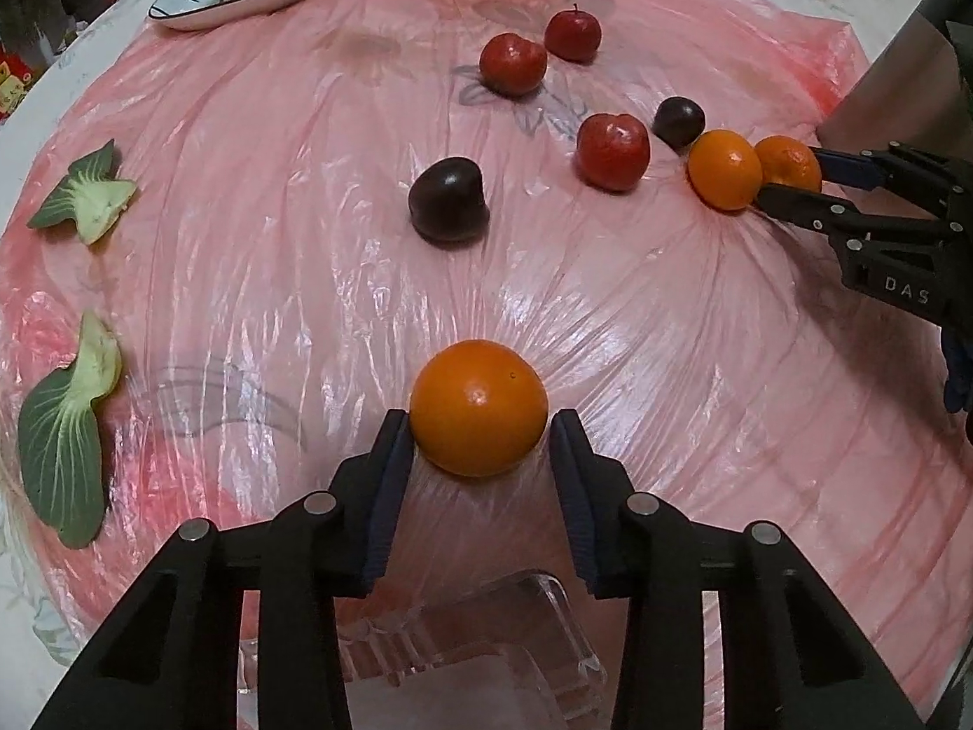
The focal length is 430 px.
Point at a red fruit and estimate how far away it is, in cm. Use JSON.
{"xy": [512, 64], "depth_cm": 17.7}
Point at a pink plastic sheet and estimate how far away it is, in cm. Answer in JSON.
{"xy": [267, 285], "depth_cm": 12.9}
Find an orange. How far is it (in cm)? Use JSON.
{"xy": [477, 402], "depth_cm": 10.3}
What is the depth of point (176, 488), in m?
0.100
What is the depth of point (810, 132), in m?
0.233
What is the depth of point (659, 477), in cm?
11.6
